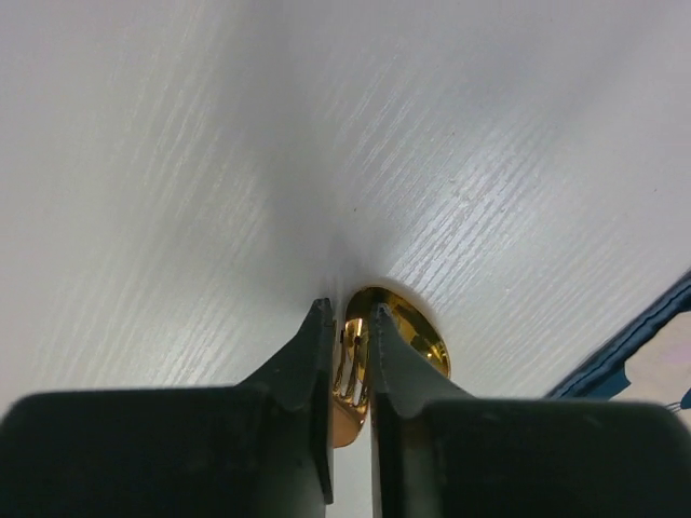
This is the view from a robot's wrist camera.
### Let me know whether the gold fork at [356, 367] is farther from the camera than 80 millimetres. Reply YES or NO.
YES

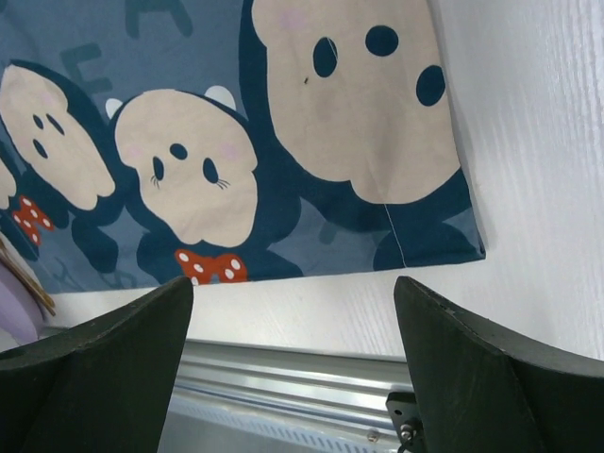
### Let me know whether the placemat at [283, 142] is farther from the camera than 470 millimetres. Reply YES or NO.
NO

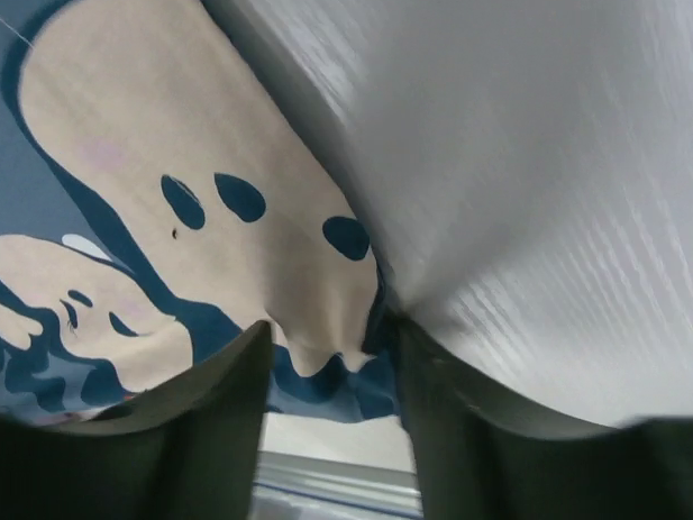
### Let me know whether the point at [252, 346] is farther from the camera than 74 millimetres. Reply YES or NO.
YES

